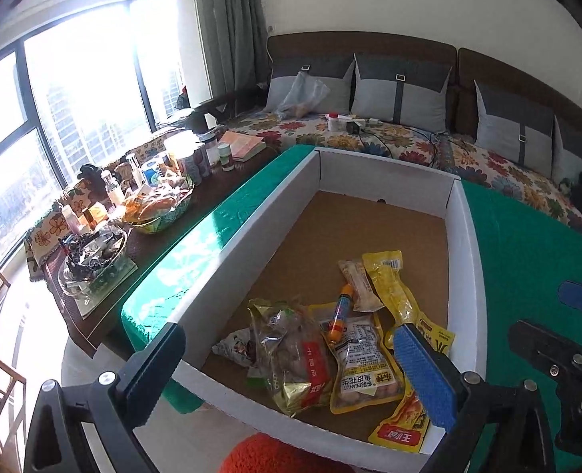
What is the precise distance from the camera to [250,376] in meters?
0.250

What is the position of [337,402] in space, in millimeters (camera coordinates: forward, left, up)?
(207, -49, -169)

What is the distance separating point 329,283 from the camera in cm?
35.9

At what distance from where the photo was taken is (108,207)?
2.585 ft

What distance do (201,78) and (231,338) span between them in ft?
6.111

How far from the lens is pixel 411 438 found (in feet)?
0.575

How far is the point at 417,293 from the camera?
33.2 centimetres

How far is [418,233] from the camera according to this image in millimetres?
428

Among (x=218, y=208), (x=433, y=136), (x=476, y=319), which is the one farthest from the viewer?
(x=433, y=136)

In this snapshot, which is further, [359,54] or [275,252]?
[359,54]

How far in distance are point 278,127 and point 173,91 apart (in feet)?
7.386

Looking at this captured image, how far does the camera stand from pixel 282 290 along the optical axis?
13.98 inches

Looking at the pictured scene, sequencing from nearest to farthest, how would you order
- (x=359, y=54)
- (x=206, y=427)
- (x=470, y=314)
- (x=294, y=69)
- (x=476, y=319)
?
(x=476, y=319) < (x=470, y=314) < (x=206, y=427) < (x=359, y=54) < (x=294, y=69)

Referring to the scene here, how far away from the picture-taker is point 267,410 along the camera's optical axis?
15.4 centimetres

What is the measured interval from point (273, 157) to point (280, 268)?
655 millimetres

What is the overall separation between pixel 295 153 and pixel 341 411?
68.4 cm

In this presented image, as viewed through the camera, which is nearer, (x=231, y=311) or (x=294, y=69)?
(x=231, y=311)

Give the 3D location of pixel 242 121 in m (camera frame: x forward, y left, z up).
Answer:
(1.380, 0.292, 0.709)

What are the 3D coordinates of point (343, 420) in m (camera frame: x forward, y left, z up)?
(0.212, -0.059, -0.202)

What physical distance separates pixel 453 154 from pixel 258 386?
45.55 inches

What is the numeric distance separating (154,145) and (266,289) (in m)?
1.107

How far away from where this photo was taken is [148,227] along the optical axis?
58.3 cm
